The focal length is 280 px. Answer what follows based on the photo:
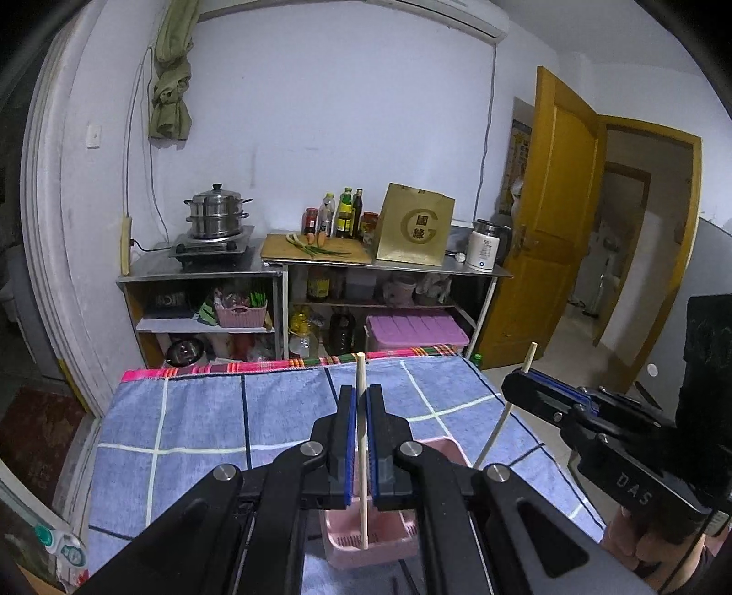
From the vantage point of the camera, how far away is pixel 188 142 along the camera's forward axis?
1010 mm

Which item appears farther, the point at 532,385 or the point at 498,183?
the point at 498,183

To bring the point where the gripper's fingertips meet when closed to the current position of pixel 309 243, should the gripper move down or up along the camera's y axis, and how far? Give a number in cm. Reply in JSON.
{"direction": "up", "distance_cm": 36.4}

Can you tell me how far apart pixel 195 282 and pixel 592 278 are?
4.241 m

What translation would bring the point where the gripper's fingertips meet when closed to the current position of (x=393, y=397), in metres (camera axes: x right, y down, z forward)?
(0.057, 0.110, 0.381)

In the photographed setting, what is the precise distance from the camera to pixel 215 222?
3.266 ft

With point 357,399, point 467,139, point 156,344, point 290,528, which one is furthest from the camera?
point 467,139

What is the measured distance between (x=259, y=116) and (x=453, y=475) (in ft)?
5.067

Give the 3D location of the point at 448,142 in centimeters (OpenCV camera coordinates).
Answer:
(48.2, -101.0, 131.0)

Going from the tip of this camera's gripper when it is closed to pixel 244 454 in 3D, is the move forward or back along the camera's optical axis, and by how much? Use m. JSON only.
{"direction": "forward", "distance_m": 0.229}

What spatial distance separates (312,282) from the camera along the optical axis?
1427mm

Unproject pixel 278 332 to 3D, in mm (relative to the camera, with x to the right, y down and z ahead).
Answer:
(-368, 53, 1185)

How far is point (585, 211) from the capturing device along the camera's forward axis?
1.317 m

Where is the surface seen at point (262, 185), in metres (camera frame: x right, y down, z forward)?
(-0.510, -0.687, 1.249)

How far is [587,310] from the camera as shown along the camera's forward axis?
3.014 metres

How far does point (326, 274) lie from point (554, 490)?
1.322m

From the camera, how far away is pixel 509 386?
141 mm

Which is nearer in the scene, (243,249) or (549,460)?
(549,460)

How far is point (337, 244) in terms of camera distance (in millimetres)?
1223

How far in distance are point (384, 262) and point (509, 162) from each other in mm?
1186

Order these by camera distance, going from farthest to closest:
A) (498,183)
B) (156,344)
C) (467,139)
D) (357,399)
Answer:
(498,183)
(467,139)
(156,344)
(357,399)

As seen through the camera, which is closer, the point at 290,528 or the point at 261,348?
the point at 290,528

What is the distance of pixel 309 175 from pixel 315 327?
824 mm

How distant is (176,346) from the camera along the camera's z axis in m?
1.191

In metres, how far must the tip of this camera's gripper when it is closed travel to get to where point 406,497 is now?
0.066

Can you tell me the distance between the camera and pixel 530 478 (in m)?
0.357

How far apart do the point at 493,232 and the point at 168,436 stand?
54.39 inches
